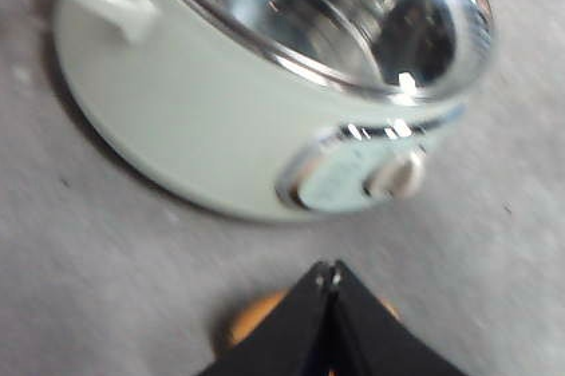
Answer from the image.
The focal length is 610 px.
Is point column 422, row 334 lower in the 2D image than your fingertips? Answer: yes
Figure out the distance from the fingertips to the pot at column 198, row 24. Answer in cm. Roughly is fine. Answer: 16 cm
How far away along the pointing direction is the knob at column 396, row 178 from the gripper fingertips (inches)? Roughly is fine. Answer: 8 in
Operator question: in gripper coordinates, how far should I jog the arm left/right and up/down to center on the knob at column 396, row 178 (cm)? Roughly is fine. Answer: right 4 cm; down 6 cm
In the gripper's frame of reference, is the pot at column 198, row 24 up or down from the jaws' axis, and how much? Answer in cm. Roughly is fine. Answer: up 3 cm
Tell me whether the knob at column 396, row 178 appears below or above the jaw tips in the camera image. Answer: above
